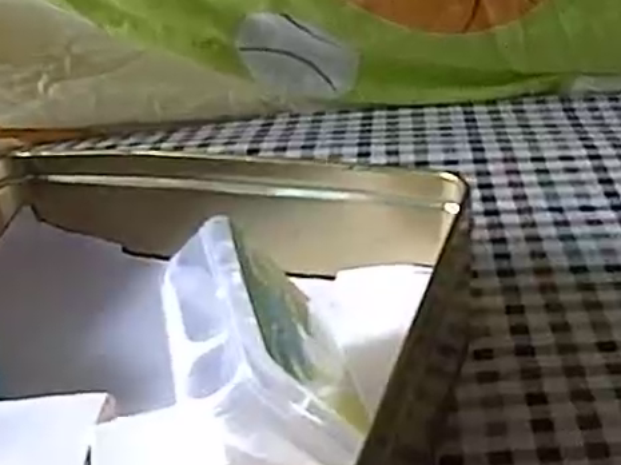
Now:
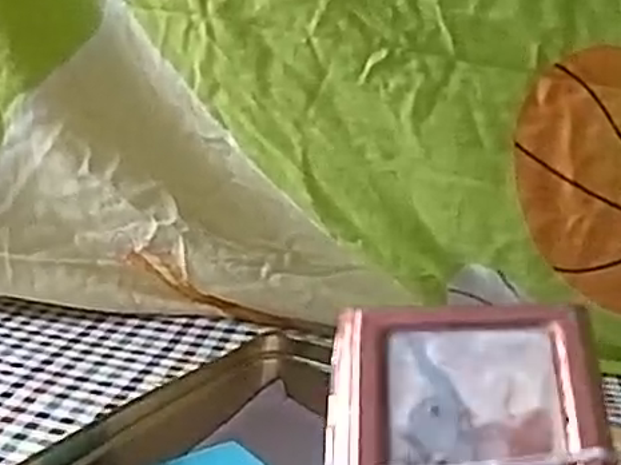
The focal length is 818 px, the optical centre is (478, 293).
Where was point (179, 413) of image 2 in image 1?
out of view
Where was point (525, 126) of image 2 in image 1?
out of view
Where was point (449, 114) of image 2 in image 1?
out of view
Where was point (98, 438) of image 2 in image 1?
out of view
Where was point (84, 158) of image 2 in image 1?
out of view
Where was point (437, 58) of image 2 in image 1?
out of view
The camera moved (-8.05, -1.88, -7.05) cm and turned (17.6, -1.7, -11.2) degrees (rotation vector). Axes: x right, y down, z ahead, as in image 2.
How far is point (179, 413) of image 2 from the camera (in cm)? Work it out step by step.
Match in image 1: out of view, so can't triangulate
Depth: about 30.7 cm
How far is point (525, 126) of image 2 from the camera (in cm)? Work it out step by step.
Match in image 1: out of view, so can't triangulate
Depth: about 45.2 cm
